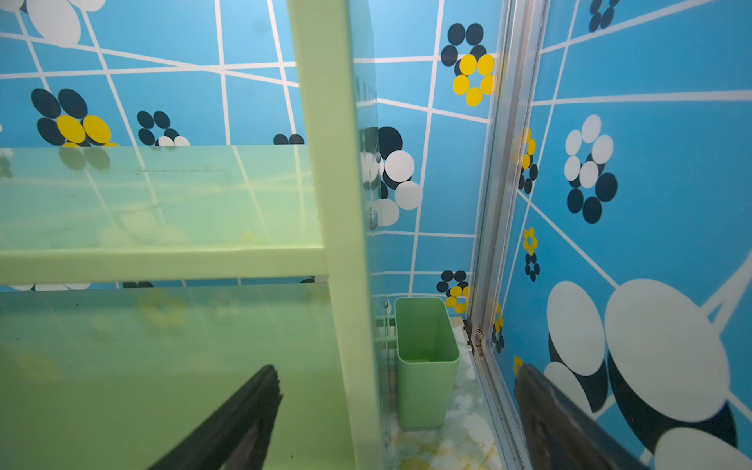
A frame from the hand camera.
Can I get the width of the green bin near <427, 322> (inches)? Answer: 2.2
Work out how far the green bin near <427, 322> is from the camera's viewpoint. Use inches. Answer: 12.8
